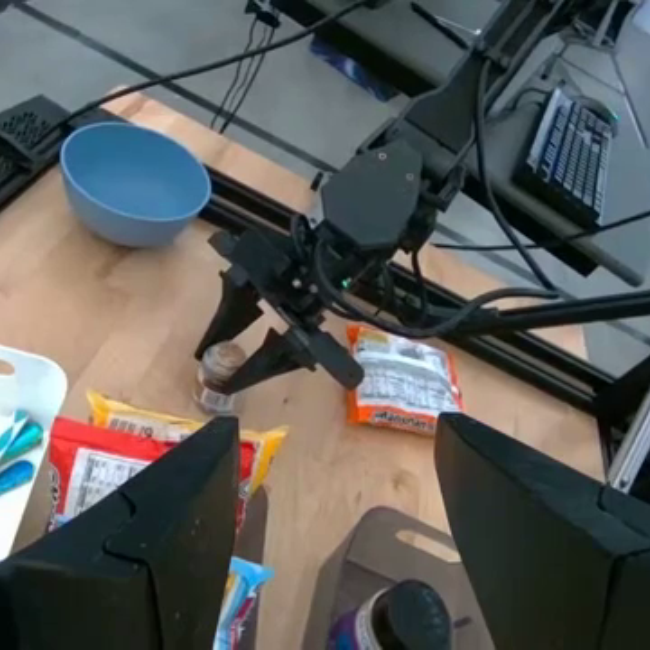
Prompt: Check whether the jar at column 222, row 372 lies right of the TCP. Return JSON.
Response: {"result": false}

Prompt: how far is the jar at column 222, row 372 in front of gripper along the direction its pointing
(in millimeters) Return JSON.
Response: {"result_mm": 361}

